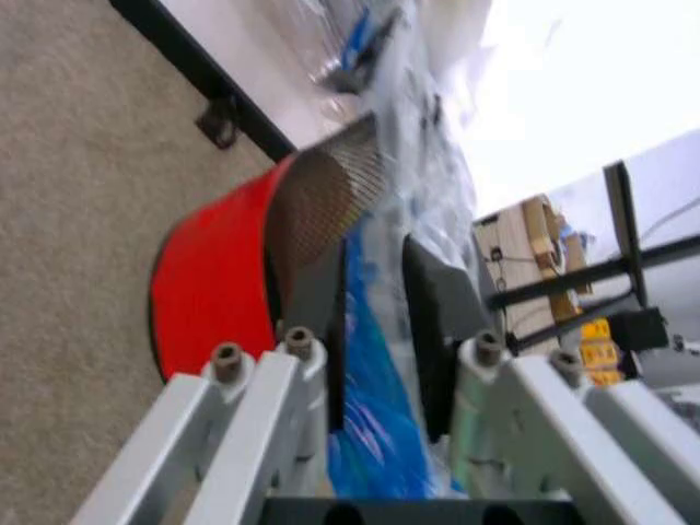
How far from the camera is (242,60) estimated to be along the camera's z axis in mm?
517

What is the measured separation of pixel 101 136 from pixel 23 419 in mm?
242

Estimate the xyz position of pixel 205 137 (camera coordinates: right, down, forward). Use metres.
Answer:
(-0.222, -0.147, 0.543)

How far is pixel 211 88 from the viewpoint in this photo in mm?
542

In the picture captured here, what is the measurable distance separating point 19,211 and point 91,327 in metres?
0.105

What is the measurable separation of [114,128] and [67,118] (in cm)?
4.8

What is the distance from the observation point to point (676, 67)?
0.523 m

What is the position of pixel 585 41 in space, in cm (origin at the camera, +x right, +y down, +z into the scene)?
(32.8, -23.4, 49.1)

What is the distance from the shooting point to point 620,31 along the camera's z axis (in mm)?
483

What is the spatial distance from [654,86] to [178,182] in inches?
28.37

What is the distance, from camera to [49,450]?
32.4 cm

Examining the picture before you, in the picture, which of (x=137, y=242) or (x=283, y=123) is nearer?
(x=137, y=242)

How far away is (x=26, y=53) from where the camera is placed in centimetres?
37.3

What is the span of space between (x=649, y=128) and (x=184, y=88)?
76.5cm

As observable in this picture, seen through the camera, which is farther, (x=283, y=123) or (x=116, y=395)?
(x=283, y=123)

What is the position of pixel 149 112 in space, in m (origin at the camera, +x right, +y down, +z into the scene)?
(-0.270, -0.155, 0.474)

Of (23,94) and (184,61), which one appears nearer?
(23,94)

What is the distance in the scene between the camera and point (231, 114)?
1.856 feet

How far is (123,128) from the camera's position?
0.441m

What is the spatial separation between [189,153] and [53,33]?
17.4 cm

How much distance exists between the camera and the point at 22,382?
1.045 ft
